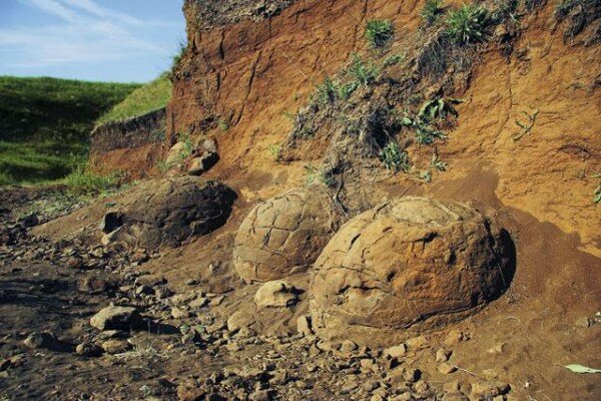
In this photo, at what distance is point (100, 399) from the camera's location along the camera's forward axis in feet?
11.3

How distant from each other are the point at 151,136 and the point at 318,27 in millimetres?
6107

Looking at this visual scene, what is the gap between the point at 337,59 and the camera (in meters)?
8.41

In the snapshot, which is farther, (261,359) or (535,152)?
(535,152)

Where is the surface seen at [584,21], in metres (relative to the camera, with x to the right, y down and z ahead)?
(2.98, -1.87, 5.60)

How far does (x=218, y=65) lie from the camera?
32.9 feet

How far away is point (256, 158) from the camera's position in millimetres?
8586

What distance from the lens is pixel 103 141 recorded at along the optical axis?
14.7m

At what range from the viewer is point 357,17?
8.45 meters

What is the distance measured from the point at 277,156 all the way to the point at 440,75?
2692mm

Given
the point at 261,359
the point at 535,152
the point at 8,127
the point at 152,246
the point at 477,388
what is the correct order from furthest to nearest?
1. the point at 8,127
2. the point at 152,246
3. the point at 535,152
4. the point at 261,359
5. the point at 477,388

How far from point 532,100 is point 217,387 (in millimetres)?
4282

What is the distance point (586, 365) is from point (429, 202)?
1.77 meters

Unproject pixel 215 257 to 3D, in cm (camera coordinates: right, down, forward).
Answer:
(-112, 75, 704)

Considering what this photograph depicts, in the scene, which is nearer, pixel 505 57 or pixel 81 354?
pixel 81 354

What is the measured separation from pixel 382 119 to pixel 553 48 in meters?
2.02

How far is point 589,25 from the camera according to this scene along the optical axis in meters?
5.56

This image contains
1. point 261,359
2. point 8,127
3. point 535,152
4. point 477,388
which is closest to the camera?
point 477,388

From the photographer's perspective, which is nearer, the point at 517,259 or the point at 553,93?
the point at 517,259

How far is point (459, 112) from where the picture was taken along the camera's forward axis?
6.21 m

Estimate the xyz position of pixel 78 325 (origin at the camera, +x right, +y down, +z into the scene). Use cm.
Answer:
(-209, 118, 504)

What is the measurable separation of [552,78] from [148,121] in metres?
10.1

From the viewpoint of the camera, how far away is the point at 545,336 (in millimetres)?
4074
